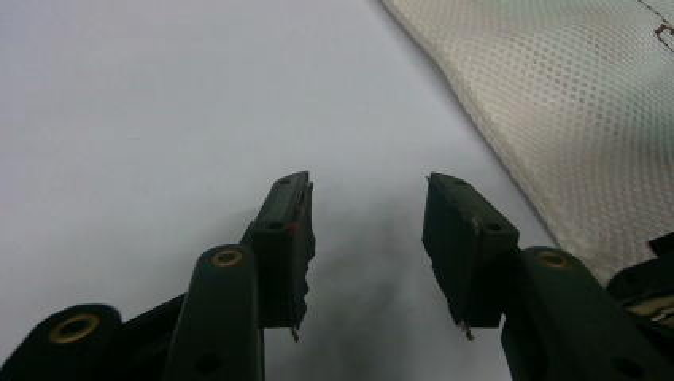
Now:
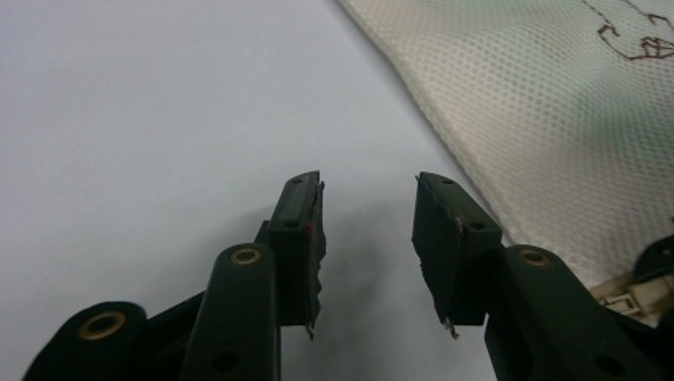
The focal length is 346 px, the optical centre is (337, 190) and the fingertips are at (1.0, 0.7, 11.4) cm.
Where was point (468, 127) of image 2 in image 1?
[515, 130]
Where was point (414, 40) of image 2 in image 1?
[460, 40]
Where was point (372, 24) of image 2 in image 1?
[417, 24]
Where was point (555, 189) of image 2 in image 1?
[607, 196]
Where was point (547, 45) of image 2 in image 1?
[601, 46]
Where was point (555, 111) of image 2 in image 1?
[609, 115]
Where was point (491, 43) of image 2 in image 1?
[541, 44]
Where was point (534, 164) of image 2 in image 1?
[586, 169]
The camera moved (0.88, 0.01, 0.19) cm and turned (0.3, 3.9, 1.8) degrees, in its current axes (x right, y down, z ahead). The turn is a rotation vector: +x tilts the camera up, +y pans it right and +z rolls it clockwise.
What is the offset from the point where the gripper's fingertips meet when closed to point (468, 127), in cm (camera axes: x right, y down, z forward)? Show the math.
Match in image 1: (515, 130)
Lens distortion: small, but the point shifts too little to triangulate reliably
Depth ≈ 15.8 cm
Right of the camera = (x - centre x) * depth / focal length = (468 - 337) * 15.8 / 346 = 6.0 cm
Down from the camera = (y - centre y) * depth / focal length = (127 - 190) * 15.8 / 346 = -2.9 cm
From the fingertips = (right, down, depth) - fingertips = (6.0, -2.9, 15.8) - (1.0, 0.7, 11.4) = (5.0, -3.6, 4.4) cm
Between the fingers? no
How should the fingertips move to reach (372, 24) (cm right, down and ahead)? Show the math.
Match in image 1: (417, 24)
Lens distortion: small
With the camera's turn undone = (417, 24) rotated by (-0.3, -3.9, -1.8) degrees = (387, 26)
Parallax in x = 387 - 372 = 15 px
Pixels from centre = 387 - 337 = 50 px
Depth = (focal length * move right - pixels from centre * move ahead) / parallax = (346 * 0.88 - 50 * 0.19) / 15 = (304.48 - 9.5) / 15 = 294.98 / 15 = 19.7 cm
Right of the camera = (x - centre x) * depth / focal length = (372 - 337) * 19.7 / 346 = 2.0 cm
Down from the camera = (y - centre y) * depth / focal length = (24 - 190) * 19.7 / 346 = -9.5 cm
From the fingertips = (right, down, depth) - fingertips = (2.0, -9.5, 19.7) - (1.0, 0.7, 11.4) = (1.0, -10.2, 8.3) cm
Between the fingers? no
